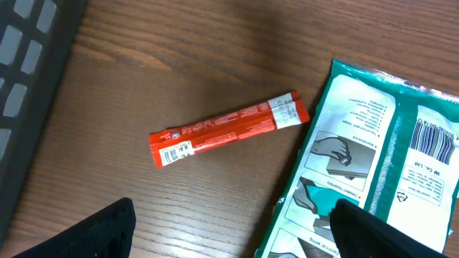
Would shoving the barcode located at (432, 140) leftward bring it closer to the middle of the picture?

yes

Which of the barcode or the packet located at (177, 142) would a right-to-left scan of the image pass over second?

the packet

